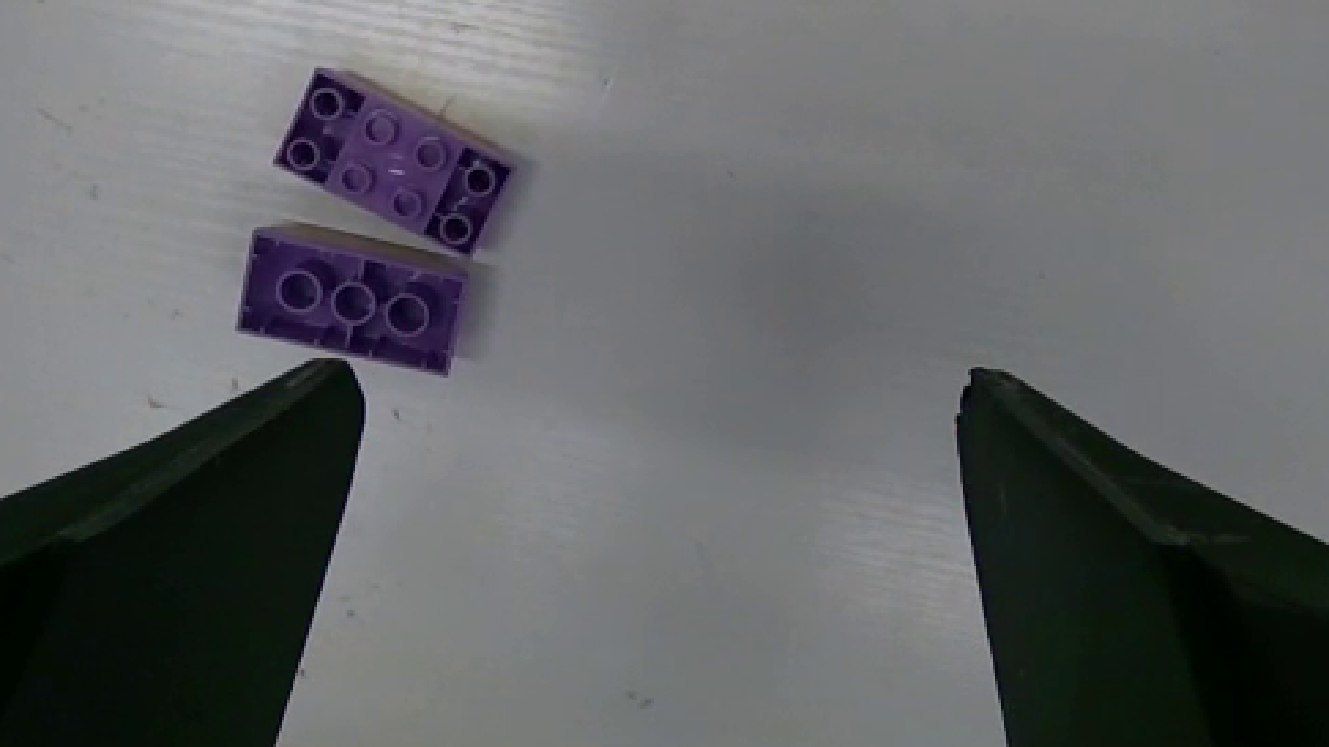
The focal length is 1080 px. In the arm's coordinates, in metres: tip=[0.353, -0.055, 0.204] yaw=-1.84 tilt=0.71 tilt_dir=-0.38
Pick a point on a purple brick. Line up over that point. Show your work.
Purple brick: at (362, 143)
Where the gripper would land: (613, 217)
Offset right in the picture ≈ -0.072 m
Offset up in the picture ≈ 0.025 m
Picture right, in the arm's axes = (cos(yaw), sin(yaw)) = (cos(-1.84), sin(-1.84)) = (-0.266, -0.964)
Picture up, in the arm's axes = (-sin(yaw), cos(yaw)) = (0.964, -0.266)
Move = offset right * picture right + offset up * picture up = -0.072 * (-0.266, -0.964) + 0.025 * (0.964, -0.266) = (0.043, 0.063) m
Target = tip + move = (0.353, -0.055) + (0.043, 0.063) = (0.396, 0.008) m
Distance to move = sqrt(0.043^2 + 0.063^2) = 0.076 m
Lined up before the move (within 0.02 m)? 0.076 >= 0.02, so no
